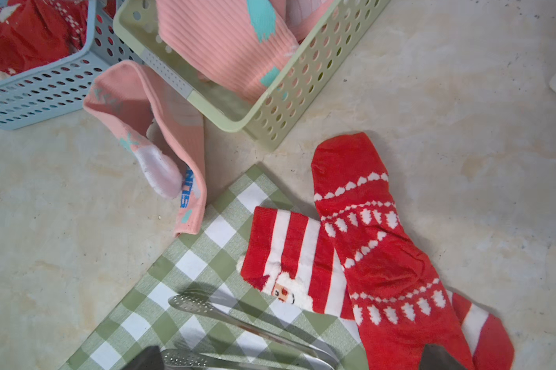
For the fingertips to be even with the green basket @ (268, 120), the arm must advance 7 inches.
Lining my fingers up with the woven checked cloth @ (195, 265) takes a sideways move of 4 inches to the left.
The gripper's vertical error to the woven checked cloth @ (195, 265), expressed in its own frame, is 4 inches down.
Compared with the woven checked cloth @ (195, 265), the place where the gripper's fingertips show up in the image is lower.
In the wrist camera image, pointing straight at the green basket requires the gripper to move up.
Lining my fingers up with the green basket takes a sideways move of 1 inch to the left.
